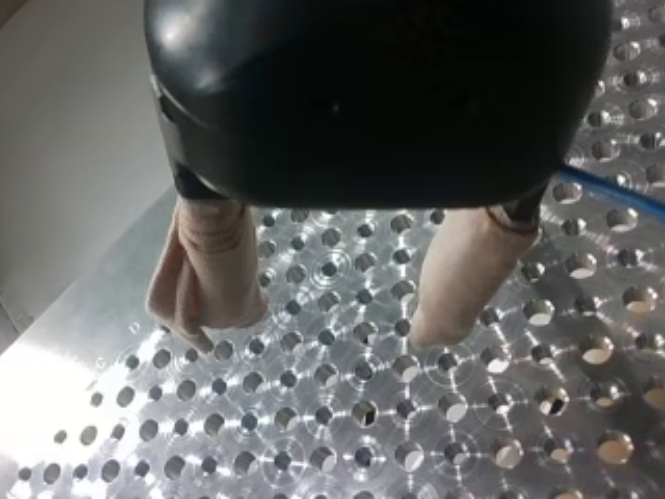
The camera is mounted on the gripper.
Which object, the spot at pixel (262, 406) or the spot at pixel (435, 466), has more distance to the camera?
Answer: the spot at pixel (262, 406)
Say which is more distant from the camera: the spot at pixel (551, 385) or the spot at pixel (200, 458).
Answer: the spot at pixel (200, 458)
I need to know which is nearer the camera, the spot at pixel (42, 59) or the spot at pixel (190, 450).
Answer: the spot at pixel (190, 450)
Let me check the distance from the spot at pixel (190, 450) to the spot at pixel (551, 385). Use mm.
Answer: 124 millimeters
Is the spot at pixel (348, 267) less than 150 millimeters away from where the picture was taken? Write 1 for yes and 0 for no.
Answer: 0
